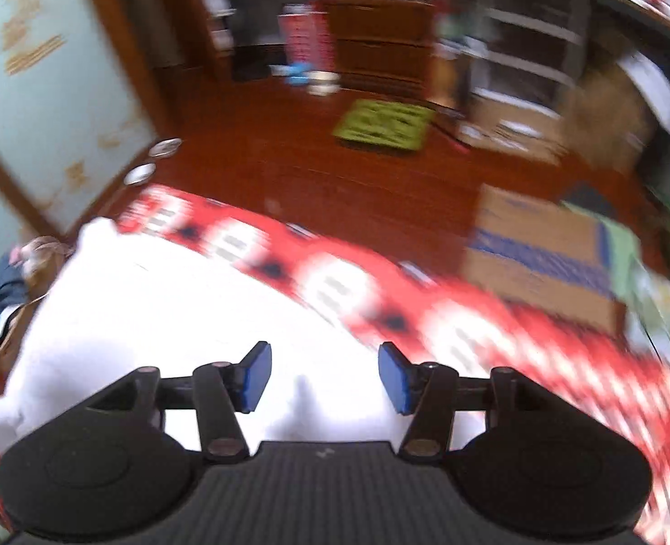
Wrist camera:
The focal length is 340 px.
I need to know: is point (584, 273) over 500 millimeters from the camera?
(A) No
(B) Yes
(B) Yes
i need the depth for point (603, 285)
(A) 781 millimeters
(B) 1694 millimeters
(A) 781 millimeters
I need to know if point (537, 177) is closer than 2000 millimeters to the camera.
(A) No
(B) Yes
(B) Yes
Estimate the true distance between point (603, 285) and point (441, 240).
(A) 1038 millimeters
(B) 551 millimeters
(B) 551 millimeters
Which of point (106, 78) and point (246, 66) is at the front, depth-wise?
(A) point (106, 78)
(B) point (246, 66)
(A) point (106, 78)
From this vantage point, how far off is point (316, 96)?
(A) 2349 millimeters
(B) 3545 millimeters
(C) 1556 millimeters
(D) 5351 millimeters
(C) 1556 millimeters
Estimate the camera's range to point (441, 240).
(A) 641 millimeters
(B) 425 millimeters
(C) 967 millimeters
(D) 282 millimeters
(C) 967 millimeters
